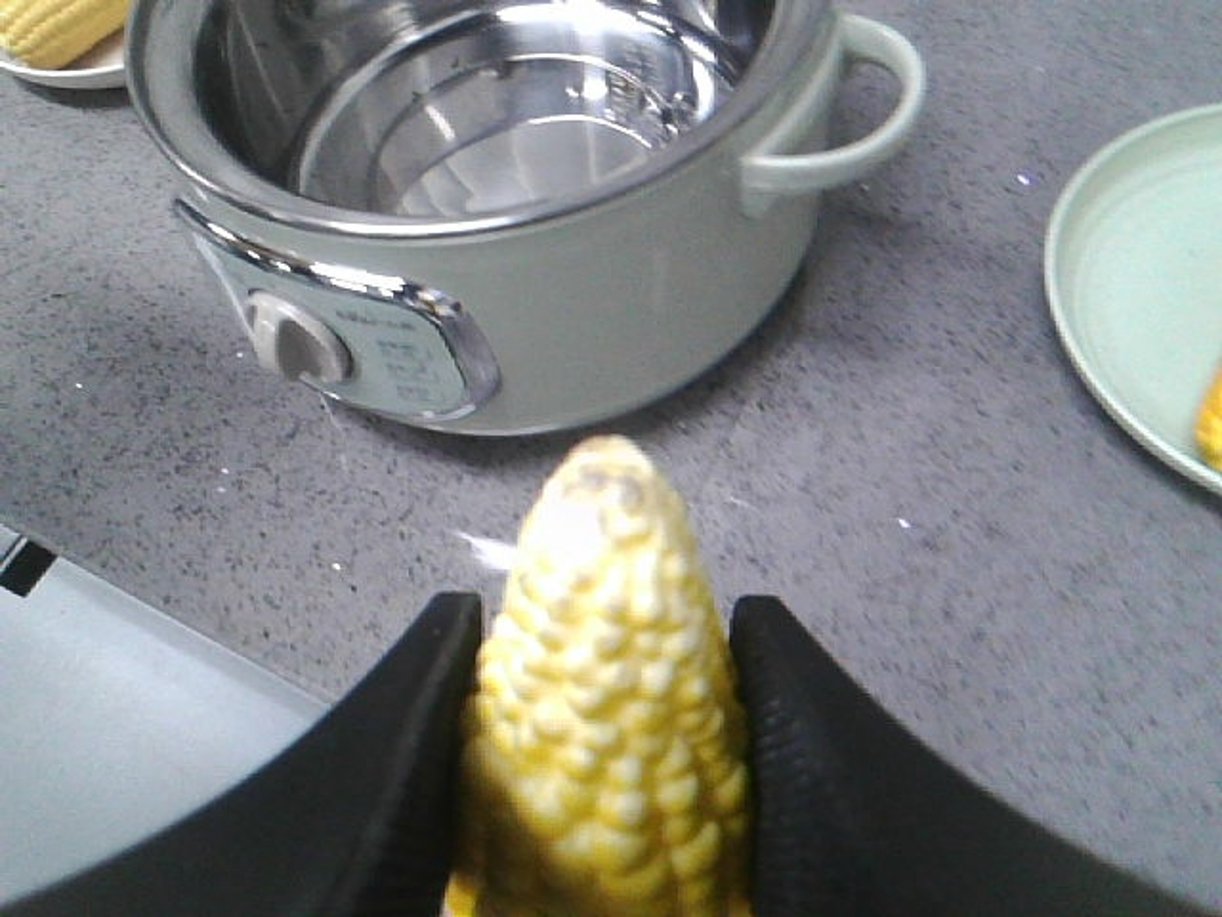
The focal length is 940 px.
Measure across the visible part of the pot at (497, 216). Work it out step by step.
Real span ≈ 22.0 cm
Edges: (182, 216), (816, 216)
Apparent span = 816 - 182 = 634 px
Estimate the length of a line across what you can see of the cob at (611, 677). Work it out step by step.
Real span ≈ 2.7 cm
Edges: (478, 677), (734, 677)
Apparent span = 734 - 478 = 256 px
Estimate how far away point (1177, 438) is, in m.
0.33
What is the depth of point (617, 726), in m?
0.09
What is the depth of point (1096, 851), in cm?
28.6
